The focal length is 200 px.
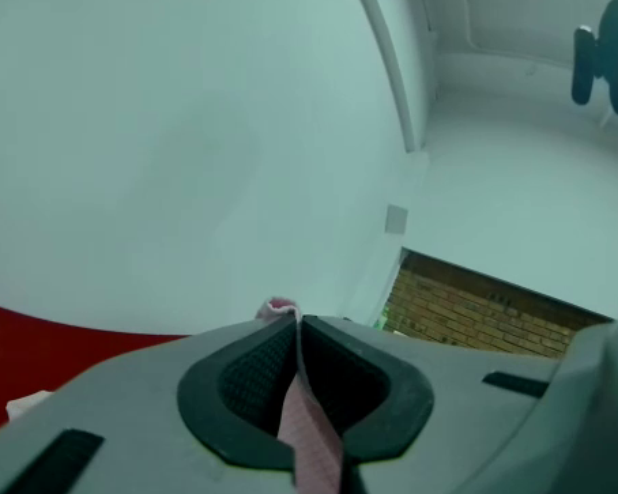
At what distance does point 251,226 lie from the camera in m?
0.515

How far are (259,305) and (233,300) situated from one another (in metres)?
0.117

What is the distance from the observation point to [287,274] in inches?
28.50

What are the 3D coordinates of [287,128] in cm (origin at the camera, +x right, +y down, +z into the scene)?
(-5.3, -31.2, 48.4)

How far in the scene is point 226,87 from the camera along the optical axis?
12.50 inches

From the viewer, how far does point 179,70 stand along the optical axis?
236 millimetres

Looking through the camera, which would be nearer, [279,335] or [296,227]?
[279,335]

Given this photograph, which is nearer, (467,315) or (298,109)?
(298,109)

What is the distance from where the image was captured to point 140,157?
0.259 meters

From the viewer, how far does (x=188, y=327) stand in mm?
468

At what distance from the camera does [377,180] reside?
108.8cm

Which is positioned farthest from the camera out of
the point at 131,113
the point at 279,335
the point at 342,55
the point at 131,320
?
the point at 342,55

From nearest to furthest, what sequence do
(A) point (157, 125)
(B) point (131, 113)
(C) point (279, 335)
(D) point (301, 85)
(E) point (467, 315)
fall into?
(C) point (279, 335), (B) point (131, 113), (A) point (157, 125), (D) point (301, 85), (E) point (467, 315)

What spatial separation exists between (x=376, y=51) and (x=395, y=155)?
678 mm

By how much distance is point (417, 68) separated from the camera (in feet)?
3.151

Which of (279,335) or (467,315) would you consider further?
(467,315)

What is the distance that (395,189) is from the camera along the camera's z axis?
1.375m

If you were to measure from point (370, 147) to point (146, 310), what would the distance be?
104.2 cm

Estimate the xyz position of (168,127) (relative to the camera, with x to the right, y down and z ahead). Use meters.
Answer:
(-0.246, -0.203, 0.273)

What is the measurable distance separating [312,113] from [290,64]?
0.157 metres

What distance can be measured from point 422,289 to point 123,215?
5.529 ft

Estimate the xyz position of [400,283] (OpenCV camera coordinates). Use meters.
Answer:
(0.700, 0.291, 1.528)

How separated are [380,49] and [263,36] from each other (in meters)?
0.746
